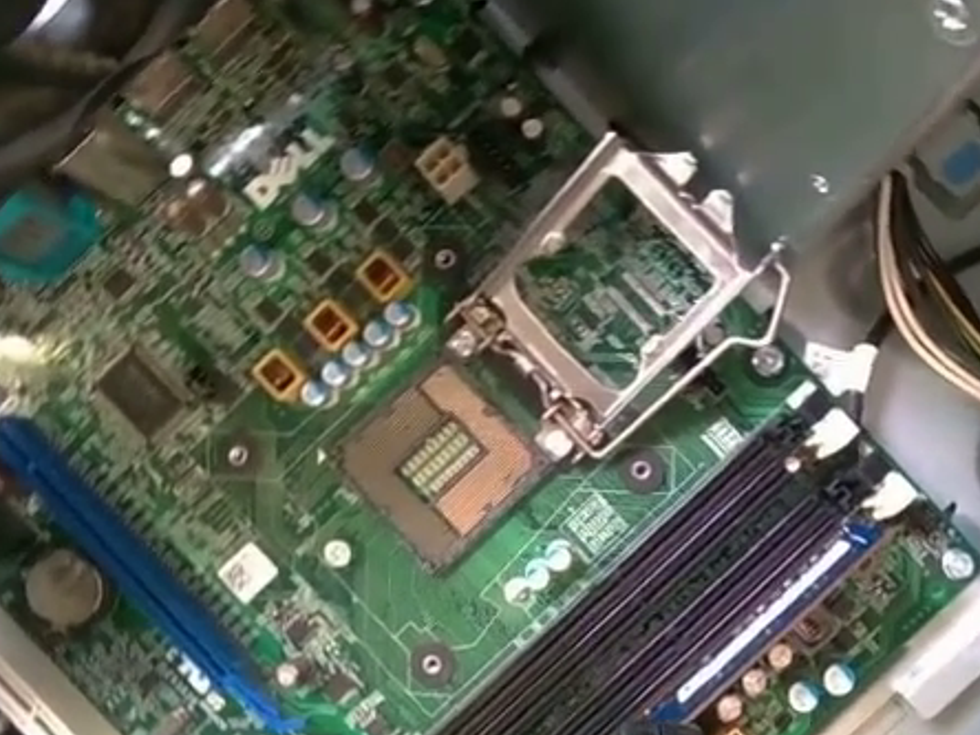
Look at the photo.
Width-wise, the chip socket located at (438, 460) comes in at 39 millimeters.
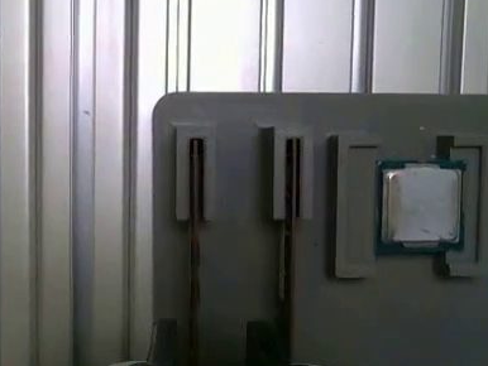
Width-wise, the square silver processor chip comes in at 32 millimeters.
